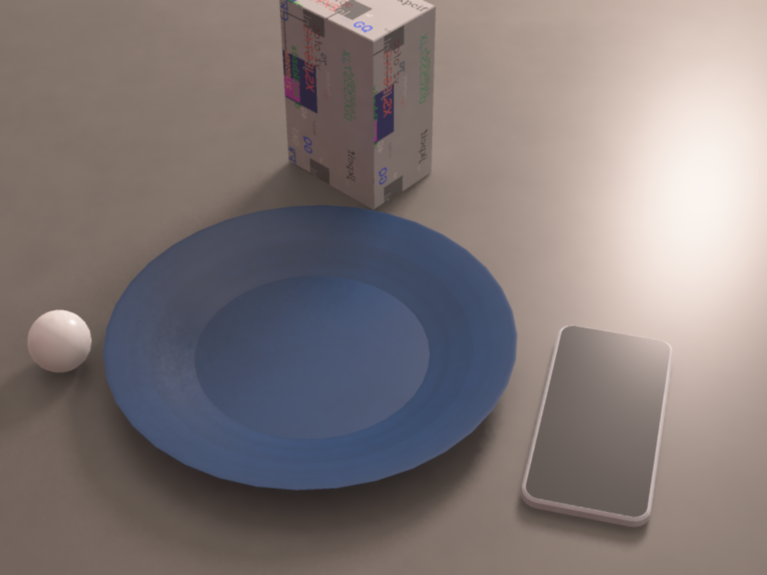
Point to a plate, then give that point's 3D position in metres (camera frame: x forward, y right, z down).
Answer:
(310, 347), at (0.905, -0.048, 0.039)

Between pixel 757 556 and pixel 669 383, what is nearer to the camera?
pixel 757 556

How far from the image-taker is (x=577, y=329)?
2.991ft

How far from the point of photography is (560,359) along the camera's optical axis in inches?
35.06

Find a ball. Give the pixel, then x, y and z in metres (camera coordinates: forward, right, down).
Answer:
[59, 341], at (0.867, -0.203, 0.034)

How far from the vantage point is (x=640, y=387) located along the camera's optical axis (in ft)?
2.858

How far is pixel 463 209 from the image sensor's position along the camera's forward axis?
1.021m

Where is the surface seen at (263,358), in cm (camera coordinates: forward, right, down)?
(89.7, -7.8, 4.6)

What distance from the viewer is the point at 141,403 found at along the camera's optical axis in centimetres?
84.7

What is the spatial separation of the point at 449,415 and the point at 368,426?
0.051 metres

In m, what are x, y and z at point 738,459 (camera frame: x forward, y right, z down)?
(0.837, 0.215, 0.104)

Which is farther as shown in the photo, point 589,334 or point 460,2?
point 460,2

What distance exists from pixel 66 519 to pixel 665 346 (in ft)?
1.286

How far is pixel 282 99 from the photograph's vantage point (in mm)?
1131

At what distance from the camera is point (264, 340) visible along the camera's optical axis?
2.986 ft

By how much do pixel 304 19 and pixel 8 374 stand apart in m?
0.315

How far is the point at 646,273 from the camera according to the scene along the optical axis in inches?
38.05

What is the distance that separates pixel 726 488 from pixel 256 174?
432 millimetres

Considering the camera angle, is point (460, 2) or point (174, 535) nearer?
point (174, 535)
